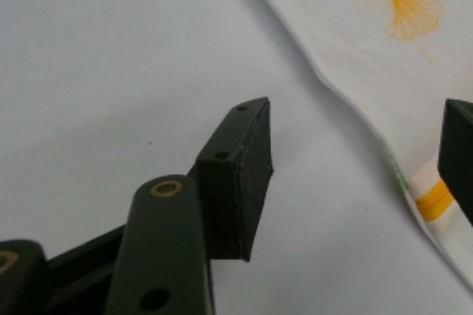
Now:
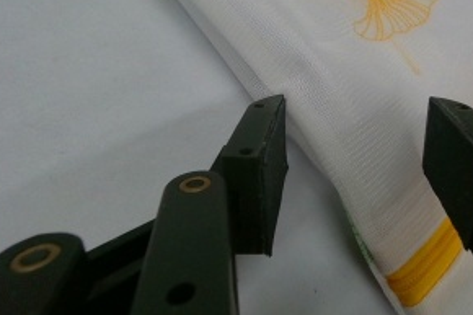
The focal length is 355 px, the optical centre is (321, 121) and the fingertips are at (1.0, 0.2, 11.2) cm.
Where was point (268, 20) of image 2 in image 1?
[325, 21]
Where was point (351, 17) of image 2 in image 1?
[384, 22]
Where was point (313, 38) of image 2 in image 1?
[357, 37]
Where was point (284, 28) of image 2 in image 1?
[337, 28]
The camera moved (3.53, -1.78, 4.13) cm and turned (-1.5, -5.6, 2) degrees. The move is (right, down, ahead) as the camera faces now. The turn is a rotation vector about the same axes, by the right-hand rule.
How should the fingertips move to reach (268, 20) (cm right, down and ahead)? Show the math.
Same point in image 1: (325, 21)
Lens distortion: small
Corrected for the turn = (325, 21) rotated by (1.5, 5.6, -2) degrees = (356, 10)
Disparity in x = 356 - 268 = 88 px
Pixels from centre = 356 - 321 = 35 px
Depth = (focal length × move right - pixels from centre × move ahead) / disparity = (355 × 3.53 - 35 × 4.13) / 88 = (1253.15 - 144.55) / 88 = 1108.6 / 88 = 12.6 cm
Right of the camera = (x - centre x) × depth / focal length = (268 - 321) × 12.6 / 355 = -1.9 cm
Down from the camera = (y - centre y) × depth / focal length = (20 - 121) × 12.6 / 355 = -3.6 cm
Offset = (right, down, depth) - fingertips = (-1.9, -3.6, 12.6) - (1.0, 0.2, 11.2) = (-2.9, -3.8, 1.4) cm
Is that point where the fingertips would close? no
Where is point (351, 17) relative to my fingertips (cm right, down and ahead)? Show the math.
Same point in image 1: (384, 22)
Lens distortion: small
Corrected for the turn = (384, 22) rotated by (1.5, 5.6, -2) degrees = (417, 7)
Disparity in x = 417 - 351 = 66 px
Pixels from centre = 417 - 321 = 96 px
Depth = (focal length × move right - pixels from centre × move ahead) / disparity = (355 × 3.53 - 96 × 4.13) / 66 = (1253.15 - 396.48) / 66 = 856.67 / 66 = 13.0 cm
Right of the camera = (x - centre x) × depth / focal length = (351 - 321) × 13.0 / 355 = 1.1 cm
Down from the camera = (y - centre y) × depth / focal length = (17 - 121) × 13.0 / 355 = -3.8 cm
Offset = (right, down, depth) - fingertips = (1.1, -3.8, 13.0) - (1.0, 0.2, 11.2) = (0.1, -4.0, 1.8) cm
Is that point where the fingertips would close? no
